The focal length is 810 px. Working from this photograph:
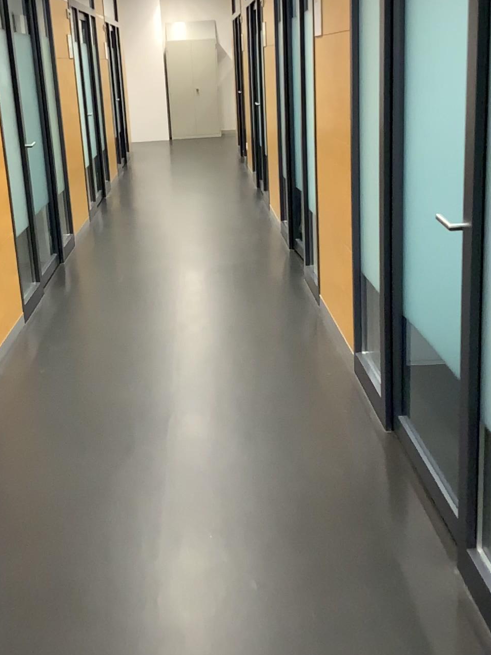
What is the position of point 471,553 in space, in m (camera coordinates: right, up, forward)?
(0.66, -0.65, 2.47)

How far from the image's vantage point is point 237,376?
13.0 feet

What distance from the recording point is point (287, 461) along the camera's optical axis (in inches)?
124

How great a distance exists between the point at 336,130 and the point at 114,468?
6.35 ft

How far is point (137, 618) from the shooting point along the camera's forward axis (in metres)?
2.31

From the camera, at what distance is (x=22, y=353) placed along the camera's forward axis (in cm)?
429

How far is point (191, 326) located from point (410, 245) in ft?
6.63

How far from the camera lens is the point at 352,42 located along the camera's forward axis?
11.2 feet

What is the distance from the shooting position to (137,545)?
2644mm

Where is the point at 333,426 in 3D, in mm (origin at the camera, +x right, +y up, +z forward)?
(358, -402, 3409)

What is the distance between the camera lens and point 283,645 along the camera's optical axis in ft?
7.22

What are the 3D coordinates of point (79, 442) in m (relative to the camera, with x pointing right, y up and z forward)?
(-0.68, -0.47, 3.35)

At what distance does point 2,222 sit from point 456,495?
9.23 feet

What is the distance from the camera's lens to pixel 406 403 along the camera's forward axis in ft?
10.8

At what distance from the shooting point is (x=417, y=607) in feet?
7.64
